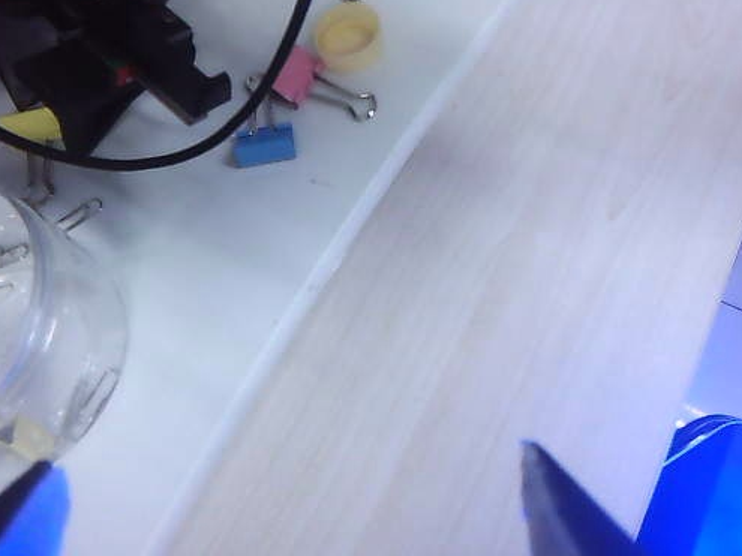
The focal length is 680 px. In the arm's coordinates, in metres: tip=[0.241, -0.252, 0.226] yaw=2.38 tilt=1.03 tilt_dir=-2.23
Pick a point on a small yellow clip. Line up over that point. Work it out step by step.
Small yellow clip: at (36, 125)
Spot straight below the gripper: (413, 548)
Error right in the image ~ -0.152 m
Error up in the image ~ 0.156 m
Image right, in the arm's axes = (cos(yaw), sin(yaw)) = (cos(2.38), sin(2.38)) = (-0.724, 0.690)
Image up, in the arm's axes = (-sin(yaw), cos(yaw)) = (-0.690, -0.724)
Move = error right * image right + error up * image up = -0.152 * (-0.724, 0.690) + 0.156 * (-0.690, -0.724) = (0.002, -0.218) m
Target = tip + move = (0.241, -0.252) + (0.002, -0.218) = (0.243, -0.470) m
Length of the move = sqrt(0.002**2 + (-0.218)**2) = 0.218 m
Already lined up (within 0.02 m)? 0.218 >= 0.02, so no
